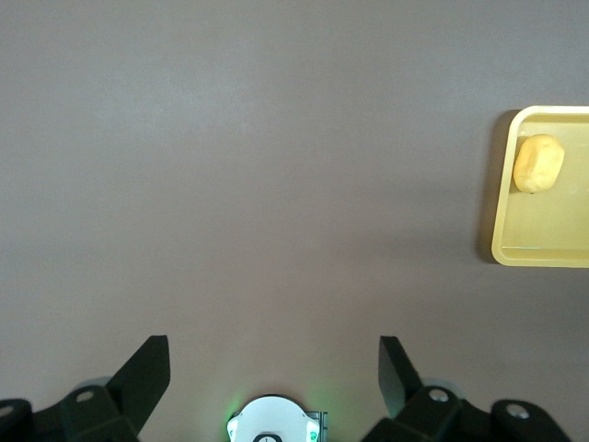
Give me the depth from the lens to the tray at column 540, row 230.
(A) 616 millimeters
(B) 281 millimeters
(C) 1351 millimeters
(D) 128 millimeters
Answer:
A
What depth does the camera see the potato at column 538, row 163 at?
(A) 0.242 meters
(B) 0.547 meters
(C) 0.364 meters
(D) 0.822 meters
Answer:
B
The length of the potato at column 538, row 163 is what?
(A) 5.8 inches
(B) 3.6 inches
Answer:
B
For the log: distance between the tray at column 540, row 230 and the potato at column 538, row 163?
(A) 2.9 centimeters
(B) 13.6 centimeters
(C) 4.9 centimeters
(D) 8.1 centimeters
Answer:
B
